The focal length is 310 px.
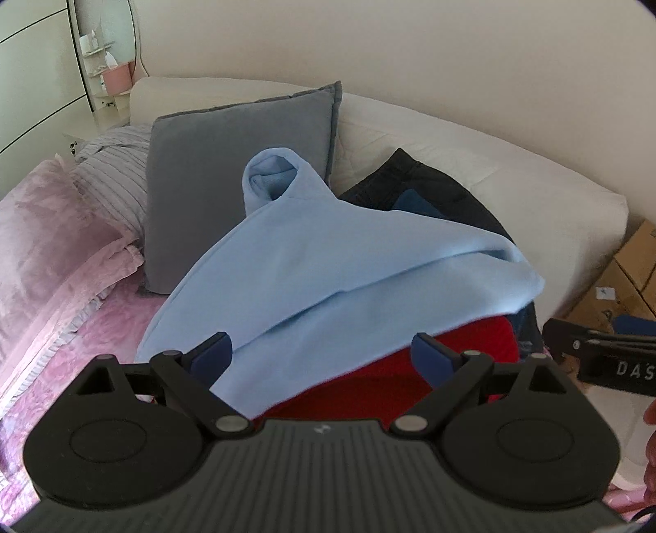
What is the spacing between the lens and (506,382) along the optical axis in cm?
8.0

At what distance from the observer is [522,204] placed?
43.2 cm

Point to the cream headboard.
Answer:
(472, 164)

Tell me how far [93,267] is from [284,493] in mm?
595

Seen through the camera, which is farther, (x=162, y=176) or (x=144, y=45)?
(x=144, y=45)

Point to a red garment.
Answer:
[390,386]

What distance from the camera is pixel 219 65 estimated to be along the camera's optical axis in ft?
2.516

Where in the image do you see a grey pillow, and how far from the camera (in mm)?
(198,174), 505 mm

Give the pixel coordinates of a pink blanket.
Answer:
(53, 254)

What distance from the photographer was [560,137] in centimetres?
43.3

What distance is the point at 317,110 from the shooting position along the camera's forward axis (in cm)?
49.5

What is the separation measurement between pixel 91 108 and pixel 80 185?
1292 millimetres

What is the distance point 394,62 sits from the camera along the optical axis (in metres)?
0.540

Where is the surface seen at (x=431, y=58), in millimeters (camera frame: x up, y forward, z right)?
(414, 493, 224)

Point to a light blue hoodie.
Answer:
(328, 279)

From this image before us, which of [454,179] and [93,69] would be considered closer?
[454,179]

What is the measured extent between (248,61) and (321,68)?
0.243 m

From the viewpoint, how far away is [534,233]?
432mm

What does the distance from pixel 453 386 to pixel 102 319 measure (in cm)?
68.8

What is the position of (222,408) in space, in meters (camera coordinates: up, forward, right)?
(-0.036, 0.065, -0.024)

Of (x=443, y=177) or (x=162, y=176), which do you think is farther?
(x=162, y=176)

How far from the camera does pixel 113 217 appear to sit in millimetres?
525
